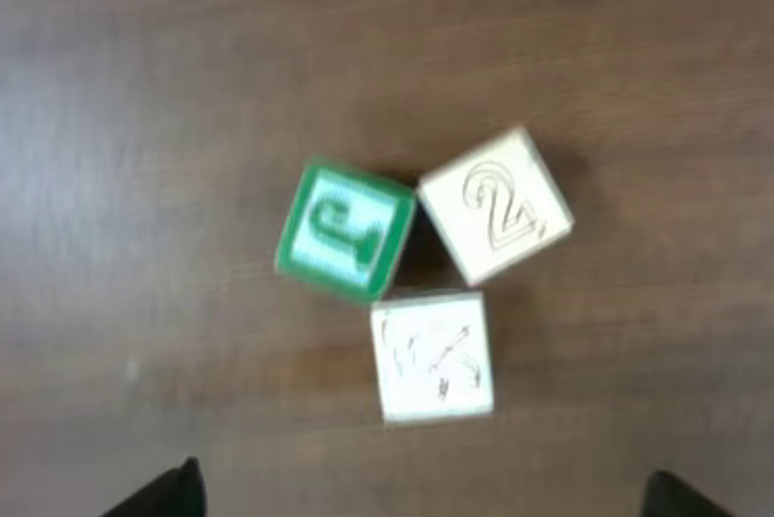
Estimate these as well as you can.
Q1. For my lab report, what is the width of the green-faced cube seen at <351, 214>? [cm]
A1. Width-wise, the green-faced cube seen at <351, 214> comes in at 3.0 centimetres.

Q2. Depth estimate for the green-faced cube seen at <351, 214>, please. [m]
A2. In this image, the depth of the green-faced cube seen at <351, 214> is roughly 0.175 metres.

